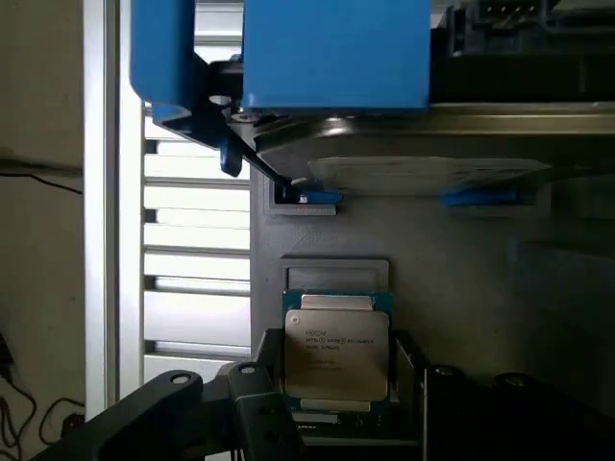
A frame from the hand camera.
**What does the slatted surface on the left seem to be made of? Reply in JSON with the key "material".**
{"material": "metal"}

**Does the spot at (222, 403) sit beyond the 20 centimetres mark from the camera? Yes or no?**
No.

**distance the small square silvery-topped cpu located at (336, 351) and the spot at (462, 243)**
10.3 centimetres.

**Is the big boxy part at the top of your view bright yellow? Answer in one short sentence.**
No, the big boxy part at the top is blue.

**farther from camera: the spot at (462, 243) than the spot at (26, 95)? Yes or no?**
No.

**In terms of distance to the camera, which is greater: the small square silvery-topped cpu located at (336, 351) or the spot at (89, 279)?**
The spot at (89, 279).

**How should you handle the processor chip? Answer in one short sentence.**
Hold it gently by its edges and avoid touching the contacts underneath.

